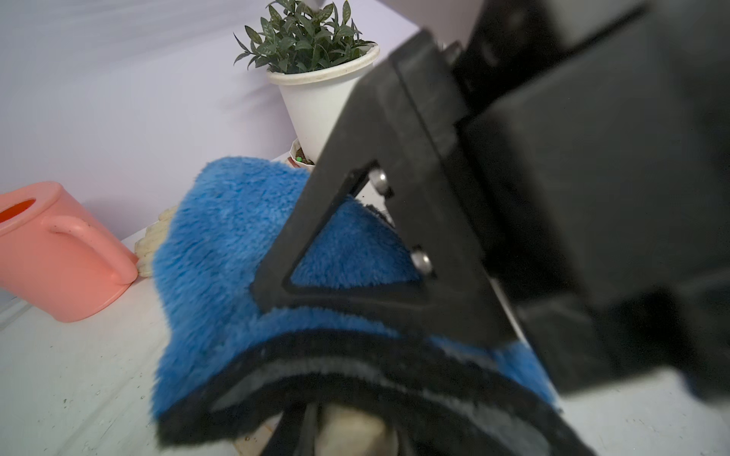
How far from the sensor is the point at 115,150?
370 mm

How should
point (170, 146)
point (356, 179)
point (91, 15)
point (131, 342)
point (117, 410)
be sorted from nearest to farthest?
point (356, 179) → point (117, 410) → point (131, 342) → point (91, 15) → point (170, 146)

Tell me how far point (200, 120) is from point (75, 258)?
250mm

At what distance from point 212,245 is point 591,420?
236 mm

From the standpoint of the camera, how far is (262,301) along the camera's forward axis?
3.54 inches

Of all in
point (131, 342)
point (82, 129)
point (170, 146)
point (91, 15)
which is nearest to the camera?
point (131, 342)

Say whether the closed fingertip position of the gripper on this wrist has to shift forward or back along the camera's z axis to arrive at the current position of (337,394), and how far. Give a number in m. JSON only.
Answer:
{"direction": "back", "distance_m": 0.030}

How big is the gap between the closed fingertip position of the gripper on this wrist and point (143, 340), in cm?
28.2

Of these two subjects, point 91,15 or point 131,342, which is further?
point 91,15

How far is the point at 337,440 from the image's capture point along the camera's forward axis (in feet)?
0.203

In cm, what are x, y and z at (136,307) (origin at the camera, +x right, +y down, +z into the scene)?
(-25.4, 8.9, 29.3)

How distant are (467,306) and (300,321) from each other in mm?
48

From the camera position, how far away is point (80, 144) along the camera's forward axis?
346mm

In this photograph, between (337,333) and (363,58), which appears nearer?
(337,333)

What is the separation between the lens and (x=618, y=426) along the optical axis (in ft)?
0.516

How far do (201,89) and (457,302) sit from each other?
1.602ft

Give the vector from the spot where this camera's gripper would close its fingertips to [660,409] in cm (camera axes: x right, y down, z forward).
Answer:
(18.7, 5.7, 6.4)

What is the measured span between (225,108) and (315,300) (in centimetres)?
46.1

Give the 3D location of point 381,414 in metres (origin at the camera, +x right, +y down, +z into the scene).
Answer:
(0.005, 0.043, 0.063)

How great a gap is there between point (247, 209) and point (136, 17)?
0.425 m

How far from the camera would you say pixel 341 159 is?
0.065 m

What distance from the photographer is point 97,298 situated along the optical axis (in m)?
0.290

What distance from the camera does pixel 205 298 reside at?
8.7 centimetres

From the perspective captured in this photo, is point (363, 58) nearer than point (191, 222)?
No

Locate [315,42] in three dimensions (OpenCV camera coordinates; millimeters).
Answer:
(-54, -212, 319)

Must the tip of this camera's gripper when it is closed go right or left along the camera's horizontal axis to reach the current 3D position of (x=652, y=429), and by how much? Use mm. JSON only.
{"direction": "right", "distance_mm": 176}

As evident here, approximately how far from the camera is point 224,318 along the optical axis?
3.42 inches
